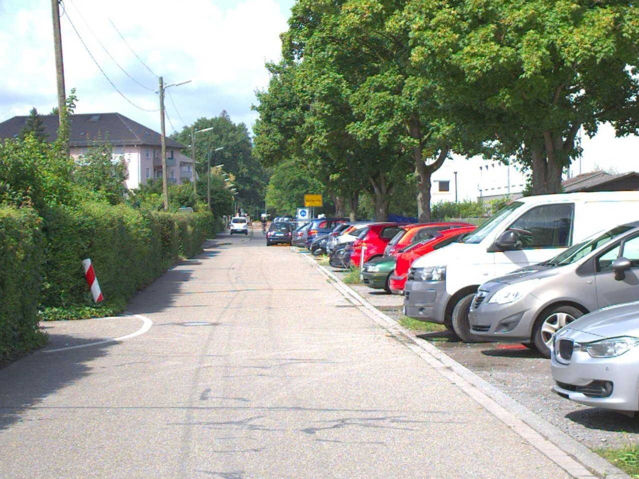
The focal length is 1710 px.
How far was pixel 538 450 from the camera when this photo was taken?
11666 mm

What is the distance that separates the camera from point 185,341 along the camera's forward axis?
22233mm

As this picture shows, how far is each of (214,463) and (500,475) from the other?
1.83 m

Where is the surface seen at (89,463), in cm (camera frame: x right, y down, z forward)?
(-146, 142, 1090)

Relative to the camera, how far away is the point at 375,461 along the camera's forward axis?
11.1m

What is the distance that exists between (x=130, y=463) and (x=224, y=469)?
2.25 feet

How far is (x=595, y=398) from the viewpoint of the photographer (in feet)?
41.3

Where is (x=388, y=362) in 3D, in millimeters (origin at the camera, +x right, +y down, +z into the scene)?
(754, 1348, 18905)

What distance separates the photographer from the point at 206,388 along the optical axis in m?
16.1

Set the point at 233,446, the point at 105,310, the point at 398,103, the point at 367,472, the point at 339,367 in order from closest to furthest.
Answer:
the point at 367,472, the point at 233,446, the point at 339,367, the point at 105,310, the point at 398,103

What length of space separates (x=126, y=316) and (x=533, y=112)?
7937 mm

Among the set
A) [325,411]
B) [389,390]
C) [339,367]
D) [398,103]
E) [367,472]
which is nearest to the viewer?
[367,472]

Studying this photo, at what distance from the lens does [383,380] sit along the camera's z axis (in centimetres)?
1683

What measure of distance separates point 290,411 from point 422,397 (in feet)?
5.49

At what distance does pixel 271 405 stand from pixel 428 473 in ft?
13.1

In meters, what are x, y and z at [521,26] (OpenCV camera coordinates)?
(2.61, -2.75, 22.26)

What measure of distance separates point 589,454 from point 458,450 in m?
0.91

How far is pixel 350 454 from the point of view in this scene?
37.6 feet

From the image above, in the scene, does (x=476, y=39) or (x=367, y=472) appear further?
(x=476, y=39)

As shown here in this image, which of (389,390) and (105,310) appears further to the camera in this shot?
(105,310)

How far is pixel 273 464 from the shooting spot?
35.7 feet

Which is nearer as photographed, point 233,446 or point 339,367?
point 233,446

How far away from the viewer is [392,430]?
41.7 ft
